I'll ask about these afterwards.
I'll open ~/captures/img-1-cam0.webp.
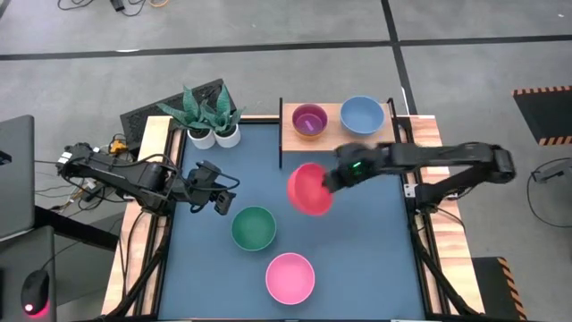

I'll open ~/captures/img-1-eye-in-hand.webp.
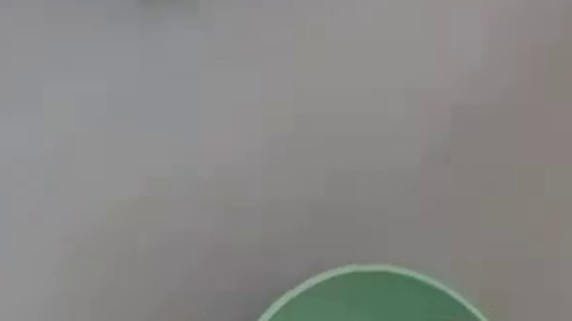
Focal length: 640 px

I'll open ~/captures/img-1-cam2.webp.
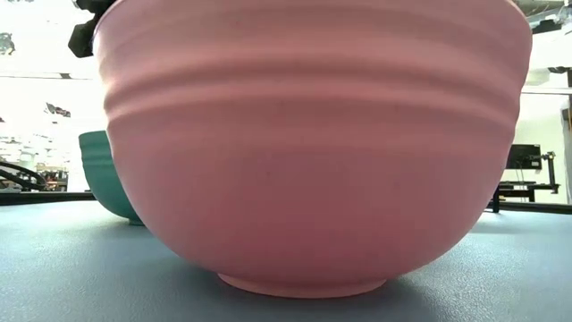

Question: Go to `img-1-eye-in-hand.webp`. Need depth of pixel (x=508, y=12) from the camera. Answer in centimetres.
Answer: 47.4 cm

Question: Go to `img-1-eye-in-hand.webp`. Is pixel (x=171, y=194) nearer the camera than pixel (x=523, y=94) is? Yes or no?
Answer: yes

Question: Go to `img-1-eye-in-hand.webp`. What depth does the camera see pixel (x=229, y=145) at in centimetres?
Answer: 34.3 cm

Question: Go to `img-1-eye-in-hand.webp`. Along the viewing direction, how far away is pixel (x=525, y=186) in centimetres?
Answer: 42.1 cm

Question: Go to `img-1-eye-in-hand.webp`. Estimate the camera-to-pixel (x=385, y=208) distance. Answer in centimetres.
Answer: 37.0 cm

